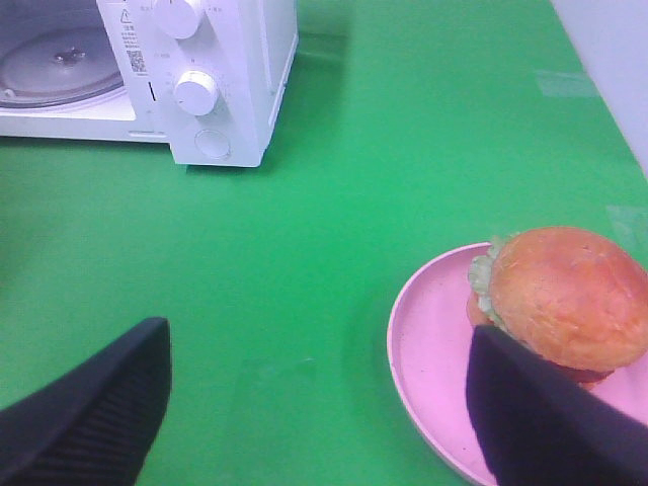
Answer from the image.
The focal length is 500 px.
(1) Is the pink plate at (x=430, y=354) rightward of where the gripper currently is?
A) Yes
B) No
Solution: A
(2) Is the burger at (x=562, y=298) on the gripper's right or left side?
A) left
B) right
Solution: B
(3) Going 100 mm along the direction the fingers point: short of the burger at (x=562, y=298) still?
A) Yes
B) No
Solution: A
